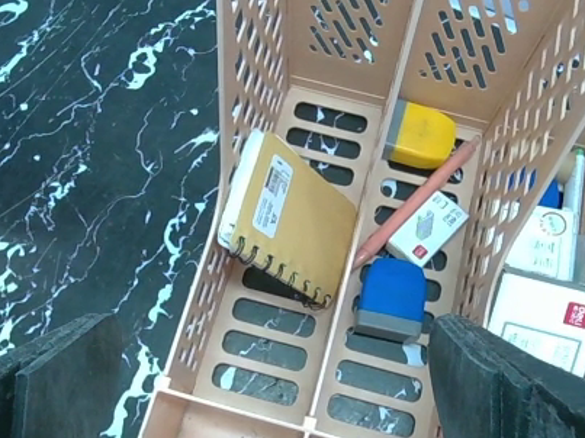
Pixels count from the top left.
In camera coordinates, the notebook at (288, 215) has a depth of 36.1 cm.
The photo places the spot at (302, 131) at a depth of 45.3 cm.
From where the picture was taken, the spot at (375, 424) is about 36.9 cm away.
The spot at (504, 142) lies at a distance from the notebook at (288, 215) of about 15.3 cm.
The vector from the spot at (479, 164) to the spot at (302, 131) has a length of 13.7 cm.
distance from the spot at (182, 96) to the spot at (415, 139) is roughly 18.9 cm
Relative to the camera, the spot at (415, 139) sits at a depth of 42.1 cm.
